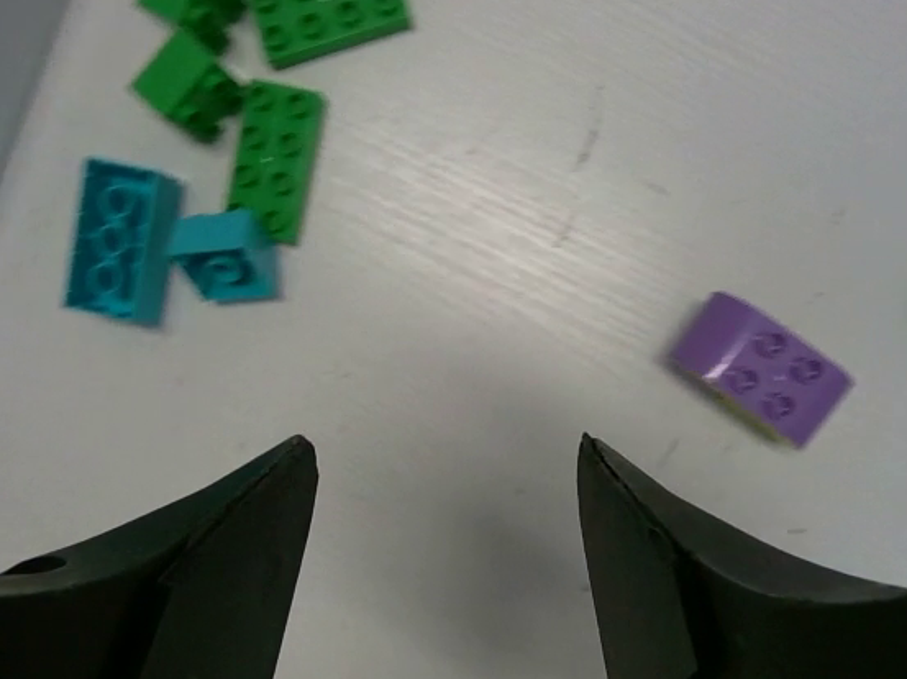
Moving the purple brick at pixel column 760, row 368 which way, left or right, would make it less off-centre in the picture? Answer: left
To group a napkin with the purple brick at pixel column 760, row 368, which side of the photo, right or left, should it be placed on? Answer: right
